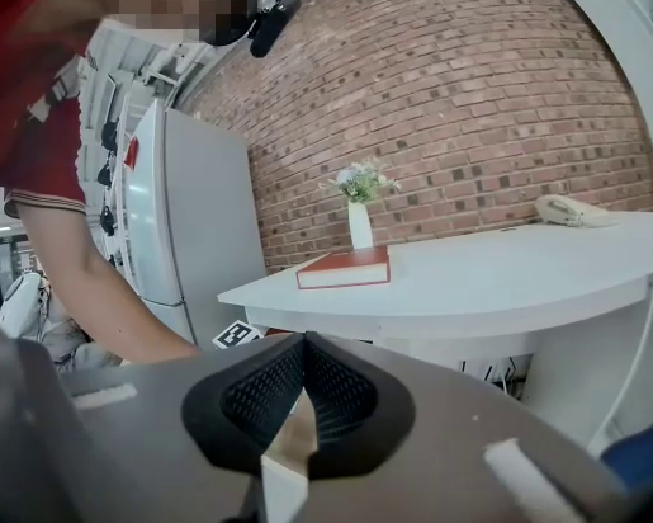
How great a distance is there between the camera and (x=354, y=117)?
2.404ft

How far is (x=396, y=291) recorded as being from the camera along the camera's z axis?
28.1 centimetres

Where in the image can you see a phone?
[573,211]

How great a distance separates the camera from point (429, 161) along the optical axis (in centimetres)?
65.8

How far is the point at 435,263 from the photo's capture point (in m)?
0.378

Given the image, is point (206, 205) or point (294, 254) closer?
point (206, 205)

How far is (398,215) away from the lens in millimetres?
760

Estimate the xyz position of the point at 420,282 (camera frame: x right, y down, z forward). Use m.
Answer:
(0.149, 0.035, 0.293)

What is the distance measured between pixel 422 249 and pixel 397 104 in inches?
24.55

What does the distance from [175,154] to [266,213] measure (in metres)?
0.580

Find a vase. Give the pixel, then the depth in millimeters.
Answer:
(359, 221), 652 millimeters

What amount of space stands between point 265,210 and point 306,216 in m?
0.285

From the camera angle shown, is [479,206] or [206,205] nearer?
[479,206]

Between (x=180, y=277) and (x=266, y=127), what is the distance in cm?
94.4

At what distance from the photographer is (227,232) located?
82.3cm

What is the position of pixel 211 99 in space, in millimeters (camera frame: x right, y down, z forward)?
(-951, -1350, 1104)

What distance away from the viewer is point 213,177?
74.4 centimetres

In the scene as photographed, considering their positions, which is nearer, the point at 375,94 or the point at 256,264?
the point at 375,94

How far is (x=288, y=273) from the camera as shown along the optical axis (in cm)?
56.9
